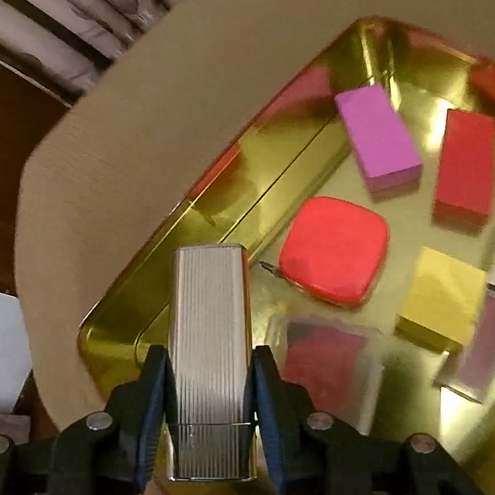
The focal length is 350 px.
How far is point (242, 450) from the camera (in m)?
0.093
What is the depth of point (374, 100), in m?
0.186
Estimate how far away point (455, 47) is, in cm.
13.5
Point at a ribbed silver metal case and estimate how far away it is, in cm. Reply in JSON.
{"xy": [209, 346], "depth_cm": 10.7}
